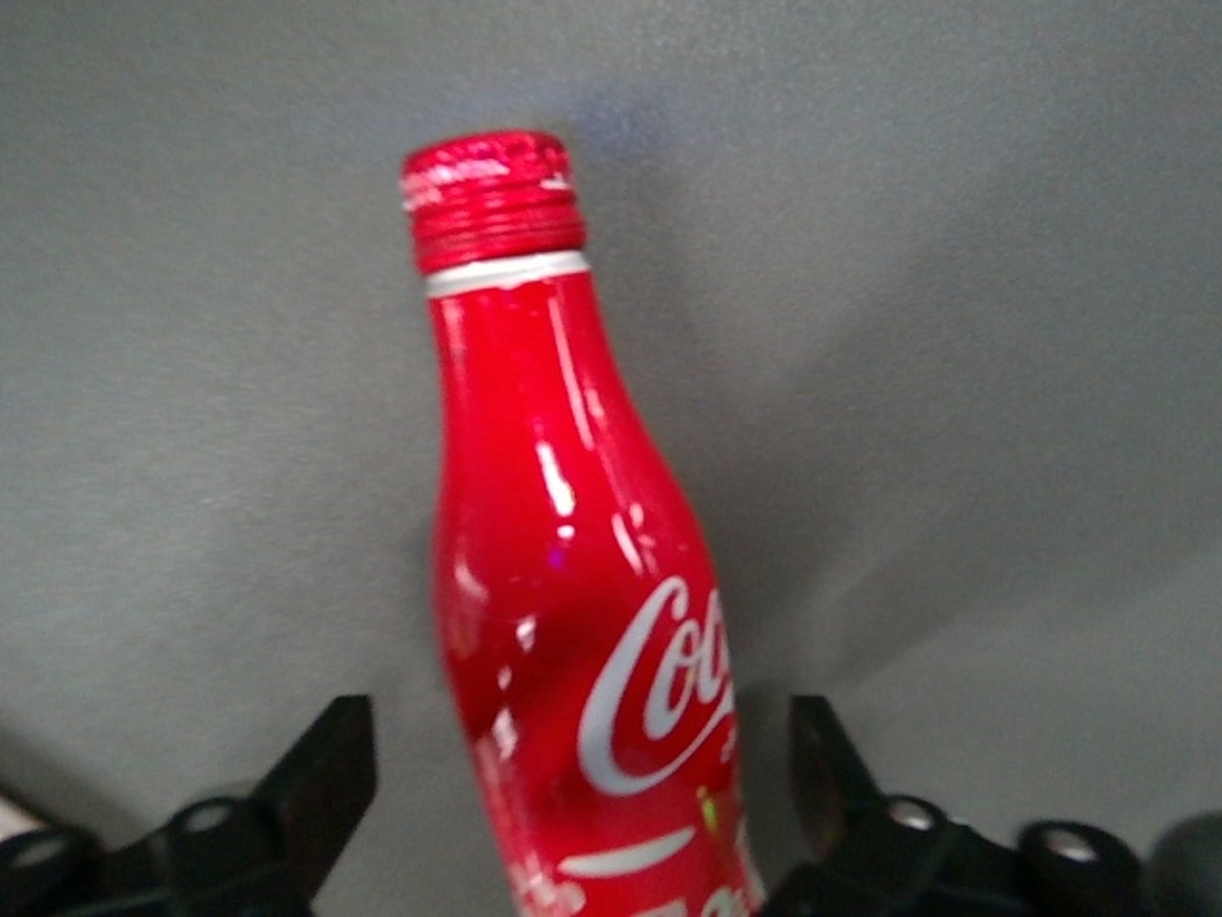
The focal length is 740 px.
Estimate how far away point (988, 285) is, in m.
0.14
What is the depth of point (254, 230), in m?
0.14
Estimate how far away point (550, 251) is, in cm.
11.7
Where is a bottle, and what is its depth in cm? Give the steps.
Pixel: (575, 587)
Endpoints: (434, 554), (690, 511)
Size in pixels = √((690 - 434)² + (554 - 511)²) = 260 px
Real size ≈ 4.5 cm
Distance from the camera = focal length · real size / size in pixels = 740 · 4.5 / 260 = 12.8 cm
